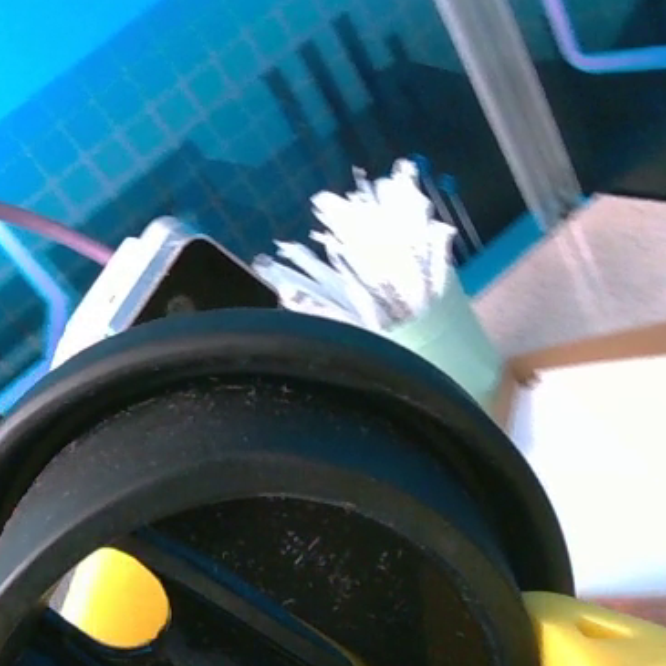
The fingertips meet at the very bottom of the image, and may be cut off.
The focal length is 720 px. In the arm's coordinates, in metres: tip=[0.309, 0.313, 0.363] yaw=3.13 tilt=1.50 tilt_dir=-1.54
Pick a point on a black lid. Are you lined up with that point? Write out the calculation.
Black lid: at (256, 524)
Where the gripper would land if lowered vertically: (252, 633)
Error right in the picture ~ 0.011 m
Error up in the picture ~ -0.001 m
Picture right, in the arm's axes = (cos(yaw), sin(yaw)) = (cos(3.13), sin(3.13)) = (-1.000, 0.012)
Picture up, in the arm's axes = (-sin(yaw), cos(yaw)) = (-0.012, -1.000)
Move = error right * picture right + error up * picture up = 0.011 * (-1.000, 0.012) + (-0.001) * (-0.012, -1.000) = (-0.011, 0.001) m
New position = tip + move = (0.309, 0.313) + (-0.011, 0.001) = (0.298, 0.314) m
Distance to move = sqrt((-0.011)**2 + 0.001**2) = 0.011 m
Lined up (within 0.02 m)? 0.011 < 0.02, so yes
